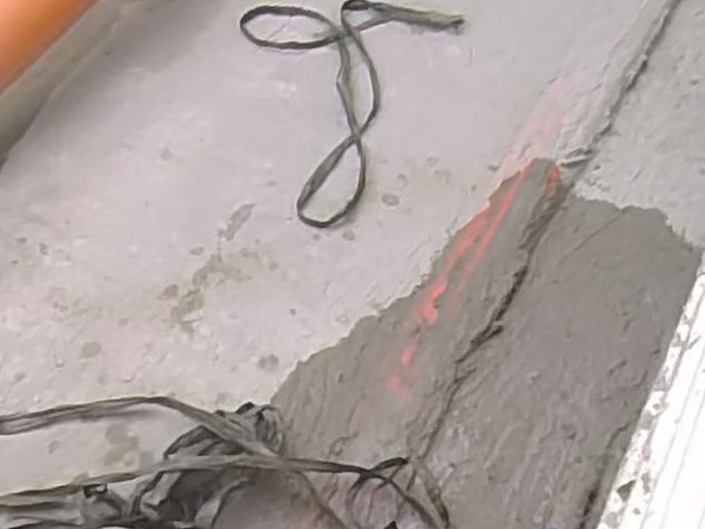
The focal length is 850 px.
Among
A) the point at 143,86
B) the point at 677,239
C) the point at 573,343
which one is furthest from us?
the point at 143,86

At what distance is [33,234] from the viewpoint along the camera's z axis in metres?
0.858

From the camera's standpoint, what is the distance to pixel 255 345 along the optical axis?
776mm

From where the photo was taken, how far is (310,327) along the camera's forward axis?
0.791 metres

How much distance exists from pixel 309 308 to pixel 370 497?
20.7 centimetres

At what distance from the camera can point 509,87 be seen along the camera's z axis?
3.375 ft

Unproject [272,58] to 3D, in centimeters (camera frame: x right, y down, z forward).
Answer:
(-10.1, -25.7, 107.7)

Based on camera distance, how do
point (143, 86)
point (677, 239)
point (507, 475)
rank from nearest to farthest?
1. point (507, 475)
2. point (677, 239)
3. point (143, 86)

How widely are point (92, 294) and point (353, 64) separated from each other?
44.1cm

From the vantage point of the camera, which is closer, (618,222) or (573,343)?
(573,343)

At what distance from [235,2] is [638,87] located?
51.0cm

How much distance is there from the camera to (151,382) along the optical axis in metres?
0.743

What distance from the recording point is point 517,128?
974 millimetres

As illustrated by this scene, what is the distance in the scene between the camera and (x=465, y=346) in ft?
2.511

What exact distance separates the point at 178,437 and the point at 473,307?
0.291 m

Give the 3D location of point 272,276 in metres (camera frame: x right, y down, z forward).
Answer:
(-0.079, 0.012, 0.837)

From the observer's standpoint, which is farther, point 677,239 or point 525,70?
point 525,70

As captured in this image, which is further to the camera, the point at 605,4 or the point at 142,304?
the point at 605,4

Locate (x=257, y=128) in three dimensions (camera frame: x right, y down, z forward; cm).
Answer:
(-10.7, -15.1, 95.9)

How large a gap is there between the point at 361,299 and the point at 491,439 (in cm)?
18.5

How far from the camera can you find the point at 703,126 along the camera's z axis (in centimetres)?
98.3

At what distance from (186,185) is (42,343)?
24.1 centimetres

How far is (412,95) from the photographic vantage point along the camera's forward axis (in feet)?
3.411
